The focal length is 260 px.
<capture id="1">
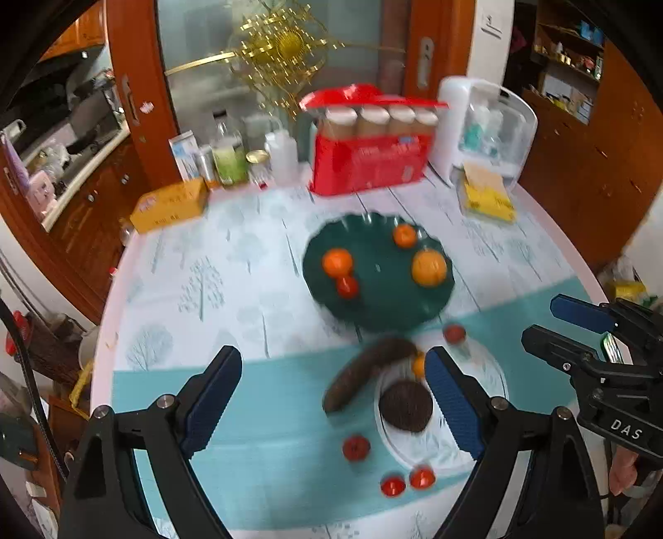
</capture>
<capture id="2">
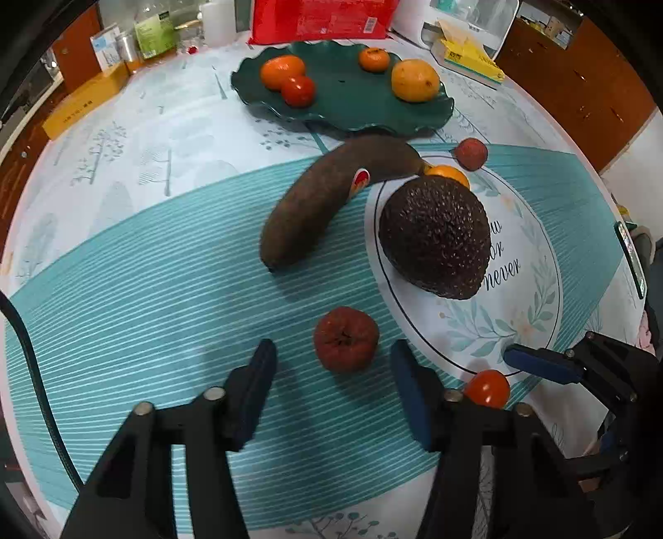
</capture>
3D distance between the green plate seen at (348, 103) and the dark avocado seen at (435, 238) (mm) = 189
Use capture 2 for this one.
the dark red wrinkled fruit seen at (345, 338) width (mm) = 30
